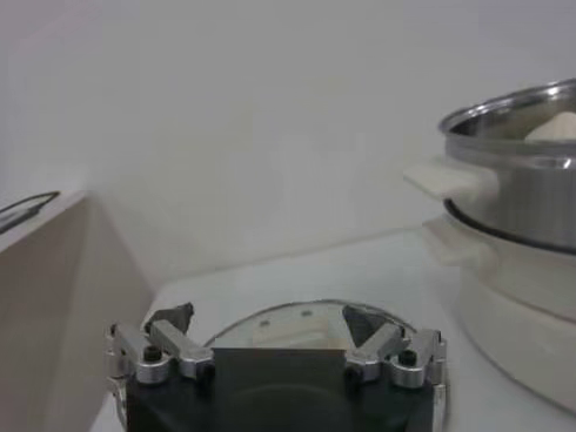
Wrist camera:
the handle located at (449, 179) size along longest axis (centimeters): 7.5
